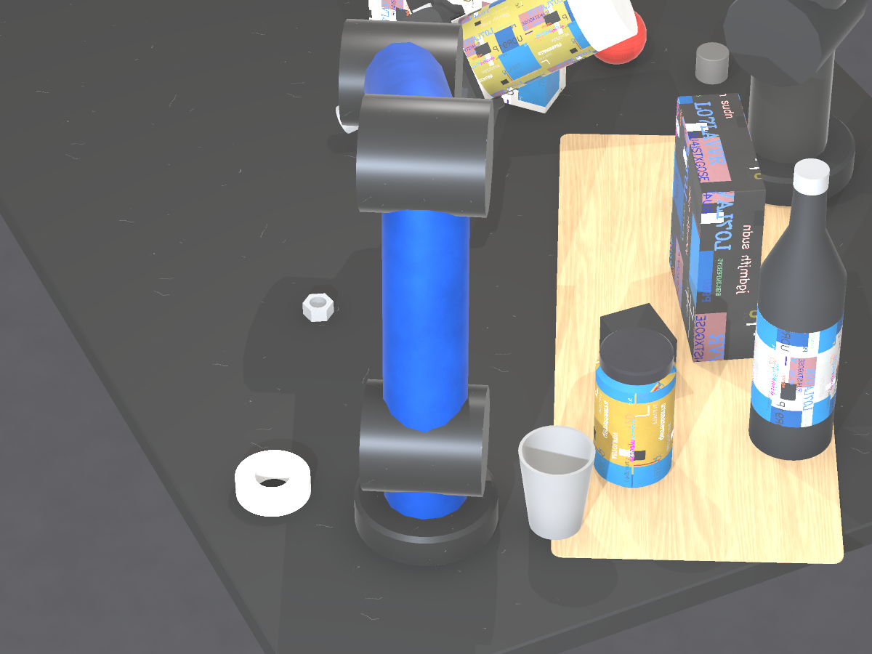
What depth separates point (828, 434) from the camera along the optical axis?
9.478 ft

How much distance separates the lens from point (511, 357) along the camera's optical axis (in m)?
3.004

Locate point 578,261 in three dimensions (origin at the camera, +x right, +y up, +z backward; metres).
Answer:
(0.138, 0.064, -3.111)

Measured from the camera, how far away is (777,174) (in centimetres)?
315.8

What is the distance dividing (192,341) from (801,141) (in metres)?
0.638

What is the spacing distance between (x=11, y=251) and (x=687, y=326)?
5.270 ft

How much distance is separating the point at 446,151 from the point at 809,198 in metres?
0.346

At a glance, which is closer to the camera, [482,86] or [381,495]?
[381,495]

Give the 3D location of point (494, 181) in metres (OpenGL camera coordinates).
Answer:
(0.059, 0.147, -3.215)

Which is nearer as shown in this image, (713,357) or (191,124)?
(713,357)

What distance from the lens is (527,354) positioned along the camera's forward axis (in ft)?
9.864

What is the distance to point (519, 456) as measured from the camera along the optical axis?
2768mm

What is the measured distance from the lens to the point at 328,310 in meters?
3.044

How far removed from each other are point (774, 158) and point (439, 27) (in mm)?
451

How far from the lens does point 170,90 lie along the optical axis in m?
3.341

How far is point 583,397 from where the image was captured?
2955mm

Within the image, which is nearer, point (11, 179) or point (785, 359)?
point (785, 359)
